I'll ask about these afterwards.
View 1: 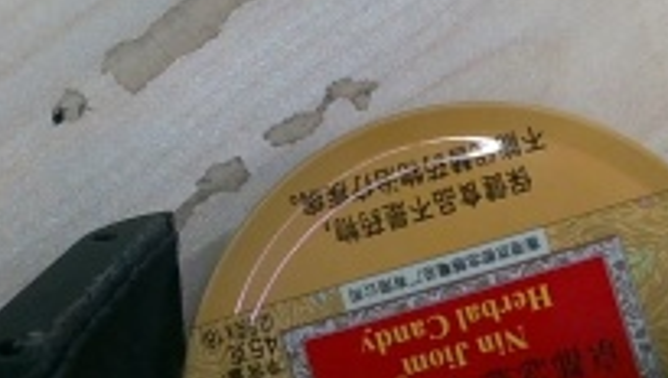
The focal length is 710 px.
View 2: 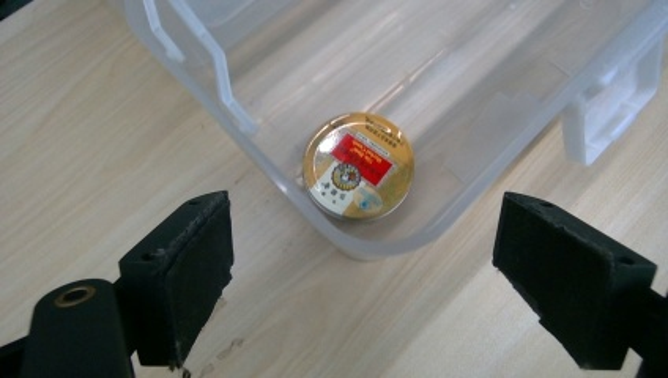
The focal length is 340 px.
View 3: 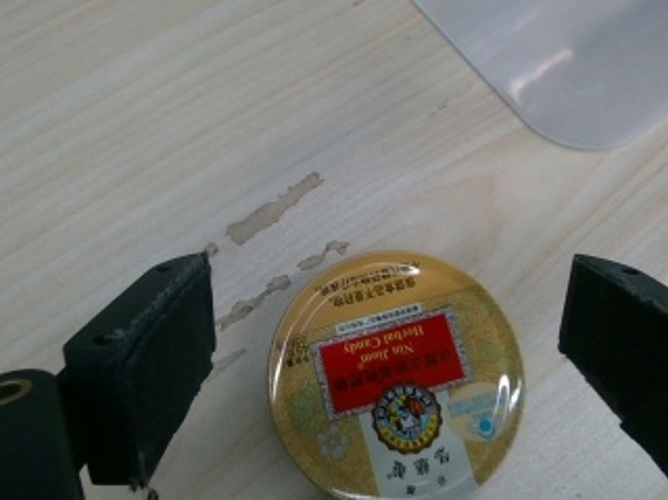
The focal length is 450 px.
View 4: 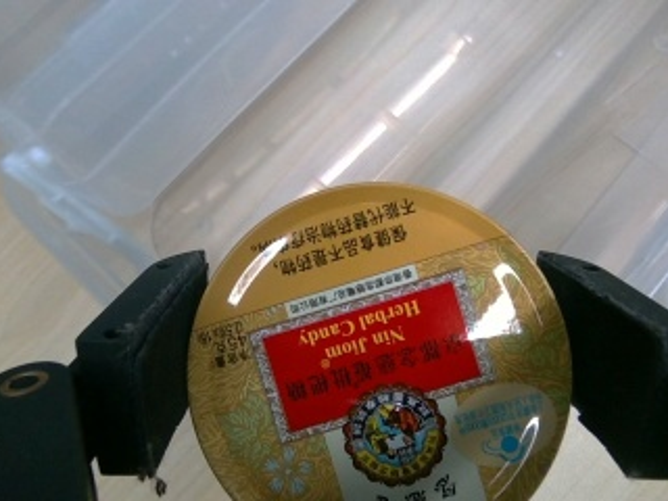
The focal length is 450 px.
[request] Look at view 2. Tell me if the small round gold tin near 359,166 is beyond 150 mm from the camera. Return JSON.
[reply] {"estimate": true}
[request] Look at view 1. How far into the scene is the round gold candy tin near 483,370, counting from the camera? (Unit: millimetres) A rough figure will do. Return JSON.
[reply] {"estimate_mm": 79}
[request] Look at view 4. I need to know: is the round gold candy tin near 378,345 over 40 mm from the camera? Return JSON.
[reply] {"estimate": true}
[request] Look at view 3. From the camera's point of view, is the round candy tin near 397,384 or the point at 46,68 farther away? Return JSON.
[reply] {"estimate": "point at 46,68"}
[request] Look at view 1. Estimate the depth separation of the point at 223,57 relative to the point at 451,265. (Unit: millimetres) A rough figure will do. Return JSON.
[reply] {"estimate_mm": 31}
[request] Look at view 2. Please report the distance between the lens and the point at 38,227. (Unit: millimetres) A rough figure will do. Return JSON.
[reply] {"estimate_mm": 236}
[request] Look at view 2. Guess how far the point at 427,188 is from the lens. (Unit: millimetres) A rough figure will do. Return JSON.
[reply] {"estimate_mm": 235}
